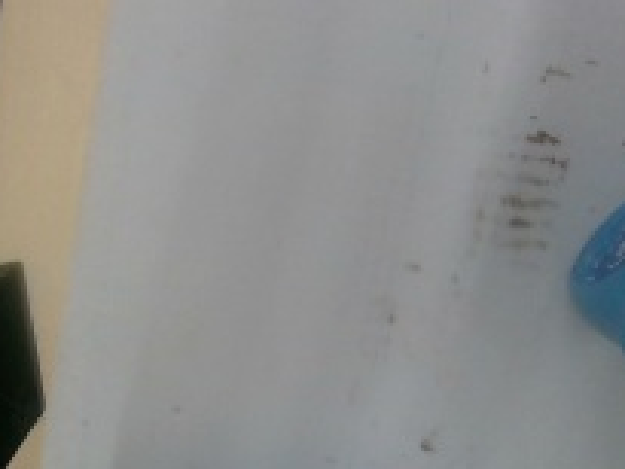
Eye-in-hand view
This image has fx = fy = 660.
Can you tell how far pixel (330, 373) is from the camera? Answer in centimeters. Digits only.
38.4
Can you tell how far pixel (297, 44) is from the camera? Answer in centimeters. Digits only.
37.7
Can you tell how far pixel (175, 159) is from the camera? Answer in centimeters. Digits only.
39.9
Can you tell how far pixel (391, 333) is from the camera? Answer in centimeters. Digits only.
37.4
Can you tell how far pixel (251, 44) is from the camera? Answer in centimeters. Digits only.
38.3
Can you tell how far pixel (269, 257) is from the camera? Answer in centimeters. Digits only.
38.9
